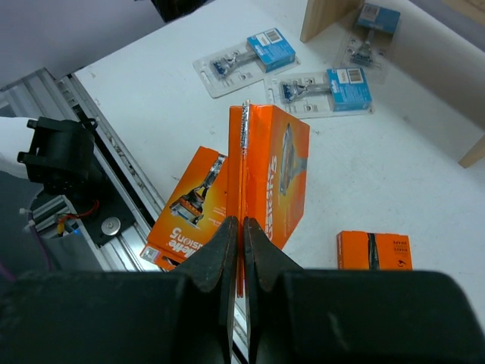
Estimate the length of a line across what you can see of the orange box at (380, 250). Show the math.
Real span ≈ 10.4 cm
Endpoints: (337, 250), (410, 250)
Span in the image = 410 − 337 = 73 px
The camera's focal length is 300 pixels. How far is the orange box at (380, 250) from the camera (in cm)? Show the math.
Depth = focal length × real span ÷ span in the image = 300 × 10.4 ÷ 73 = 42.7 cm
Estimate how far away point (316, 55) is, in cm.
60.8
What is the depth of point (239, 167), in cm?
15.6
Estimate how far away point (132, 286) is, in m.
0.03
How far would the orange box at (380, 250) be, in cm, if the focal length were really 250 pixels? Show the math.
Depth = focal length × real span ÷ span in the image = 250 × 10.4 ÷ 73 = 35.6 cm
